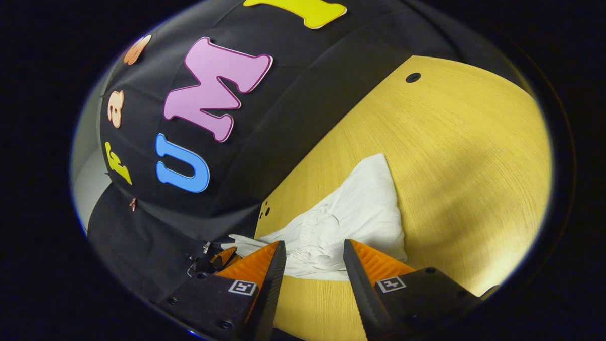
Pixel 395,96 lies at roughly 35 cm from the camera.
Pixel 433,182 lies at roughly 17 cm from the camera.
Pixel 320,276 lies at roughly 23 cm from the camera.
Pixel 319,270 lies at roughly 23 cm from the camera.
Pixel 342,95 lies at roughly 47 cm from the camera.
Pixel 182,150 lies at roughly 49 cm from the camera.
